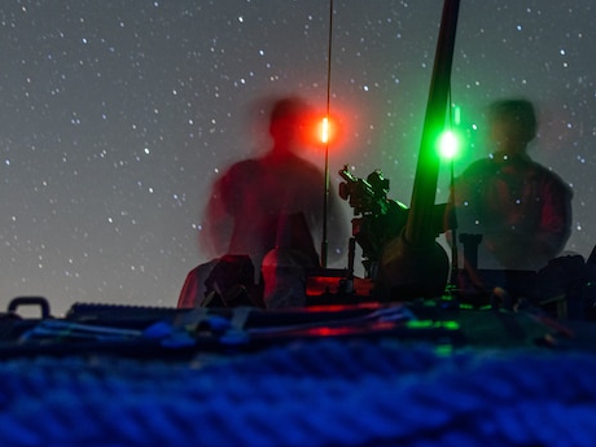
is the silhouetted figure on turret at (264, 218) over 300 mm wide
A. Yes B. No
A
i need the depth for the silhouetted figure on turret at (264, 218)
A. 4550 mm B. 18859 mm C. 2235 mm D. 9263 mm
A
